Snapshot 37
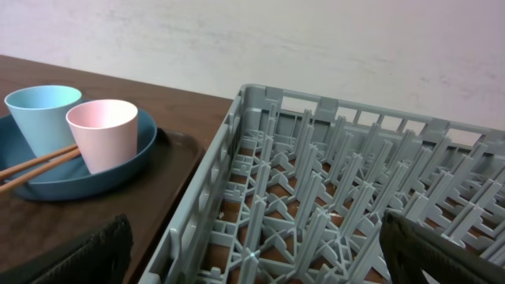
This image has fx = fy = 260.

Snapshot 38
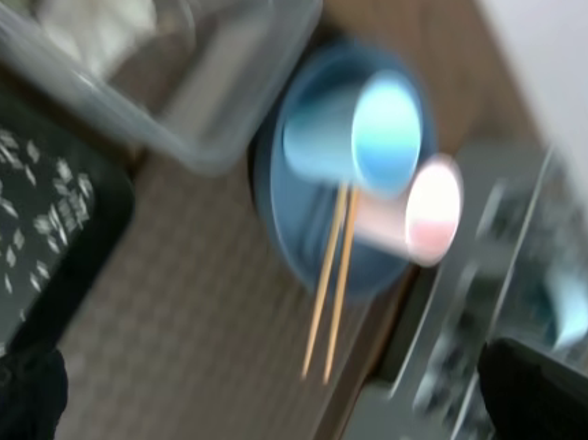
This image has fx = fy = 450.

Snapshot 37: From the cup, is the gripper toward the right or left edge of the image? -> right
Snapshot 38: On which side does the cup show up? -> right
